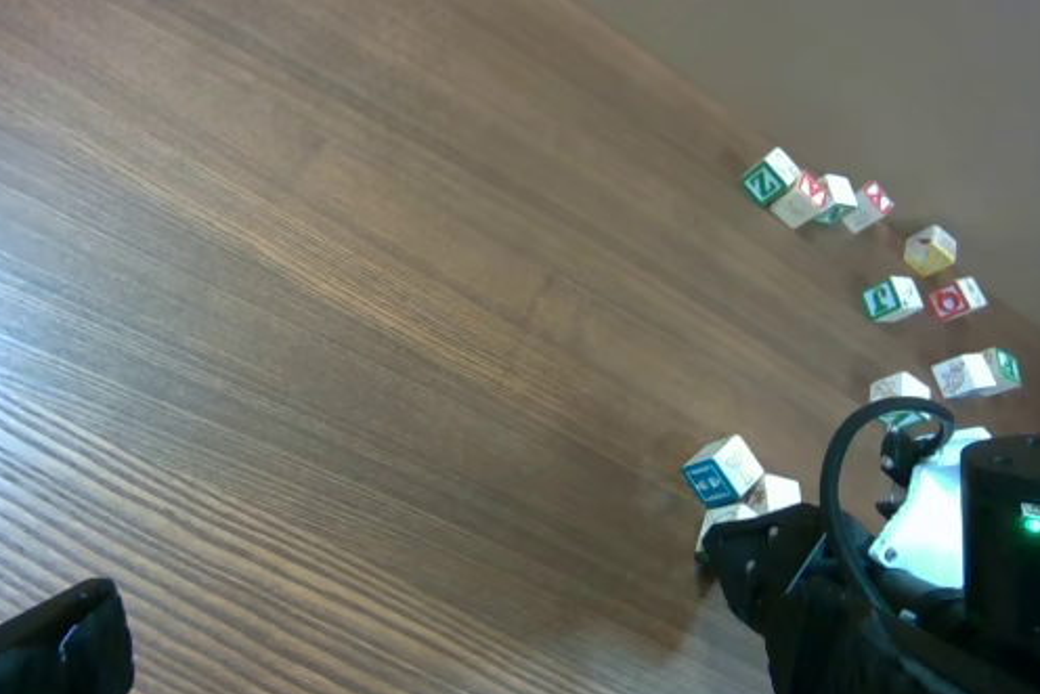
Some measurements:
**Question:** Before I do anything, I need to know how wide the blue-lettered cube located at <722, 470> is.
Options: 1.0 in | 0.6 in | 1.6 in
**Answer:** 1.6 in

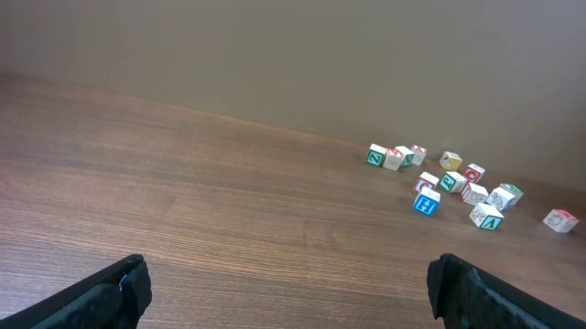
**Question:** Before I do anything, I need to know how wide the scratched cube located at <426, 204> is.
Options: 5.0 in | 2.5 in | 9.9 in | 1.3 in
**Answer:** 1.3 in

